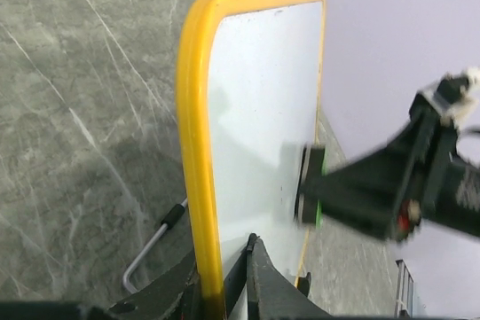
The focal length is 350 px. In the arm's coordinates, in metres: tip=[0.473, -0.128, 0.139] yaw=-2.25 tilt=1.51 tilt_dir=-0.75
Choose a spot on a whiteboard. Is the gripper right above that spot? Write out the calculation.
Whiteboard: pixel (257, 130)
Where the gripper would land: (82, 304)
Offset right in the picture: about -0.016 m (measured parallel to the ground, though from here the point appears right of the landing spot)
Offset up in the picture: about 0.037 m
Picture right, in the arm's axes = (cos(yaw), sin(yaw)) = (cos(-2.25), sin(-2.25)) = (-0.628, -0.778)
Picture up, in the arm's axes = (-sin(yaw), cos(yaw)) = (0.778, -0.628)
Move = offset right * picture right + offset up * picture up = -0.016 * (-0.628, -0.778) + 0.037 * (0.778, -0.628) = (0.039, -0.011) m
Goal = tip + move = (0.473, -0.128) + (0.039, -0.011) = (0.512, -0.139) m
Distance to move = sqrt(0.039^2 + (-0.011)^2) = 0.041 m
Lined up (within 0.02 m)? 0.041 >= 0.02, so no
